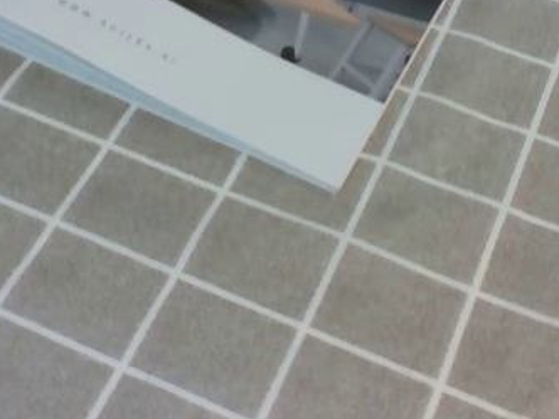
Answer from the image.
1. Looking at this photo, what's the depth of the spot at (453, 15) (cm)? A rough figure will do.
44 cm
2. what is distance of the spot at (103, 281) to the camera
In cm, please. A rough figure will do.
35 cm
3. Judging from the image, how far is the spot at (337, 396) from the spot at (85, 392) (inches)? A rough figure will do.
3 in
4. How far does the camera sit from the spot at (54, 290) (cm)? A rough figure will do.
35 cm
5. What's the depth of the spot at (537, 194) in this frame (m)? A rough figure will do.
0.39 m
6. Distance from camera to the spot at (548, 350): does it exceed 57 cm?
No
